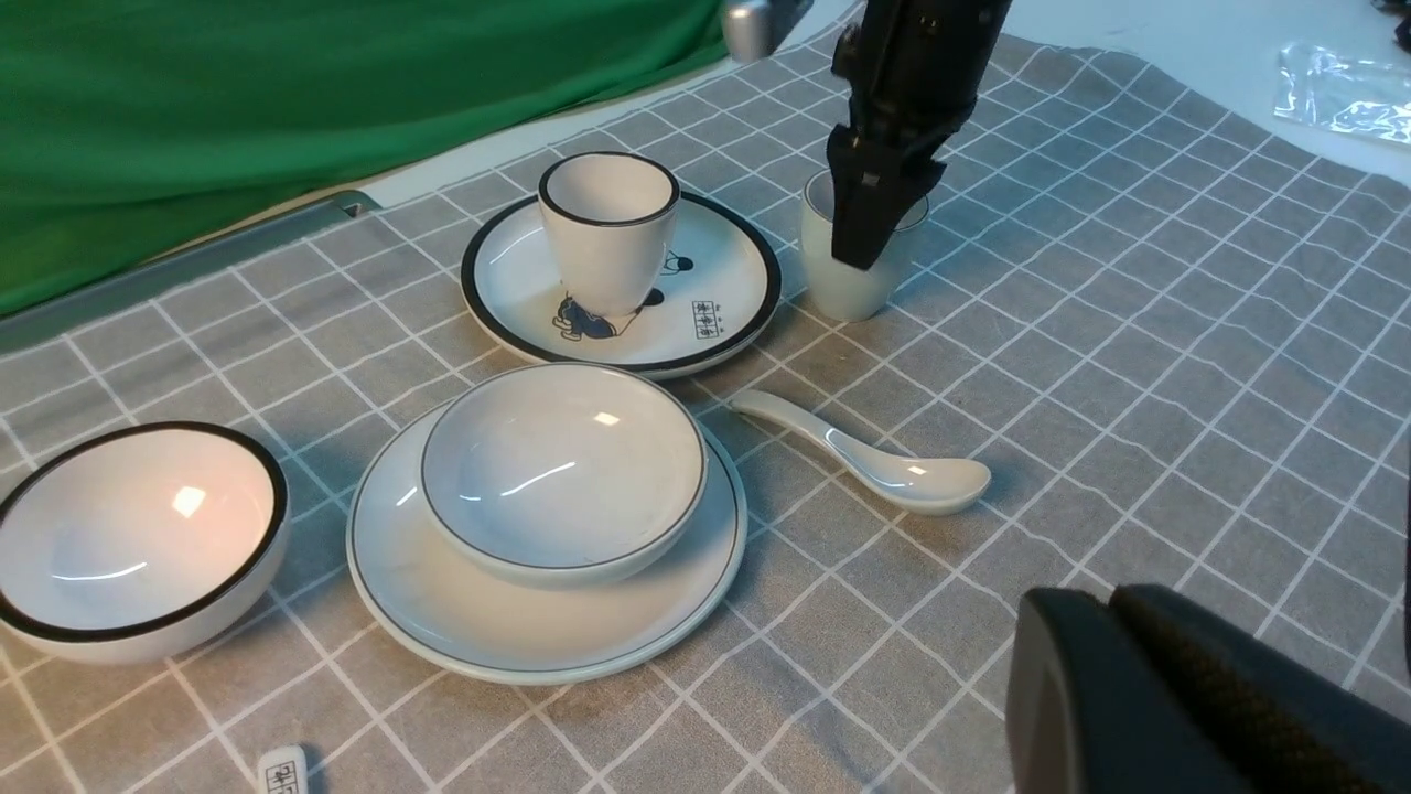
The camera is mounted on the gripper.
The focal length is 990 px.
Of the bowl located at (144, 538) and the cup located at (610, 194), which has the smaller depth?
bowl
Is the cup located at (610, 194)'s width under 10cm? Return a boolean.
True
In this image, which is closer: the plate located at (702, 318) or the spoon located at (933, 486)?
spoon
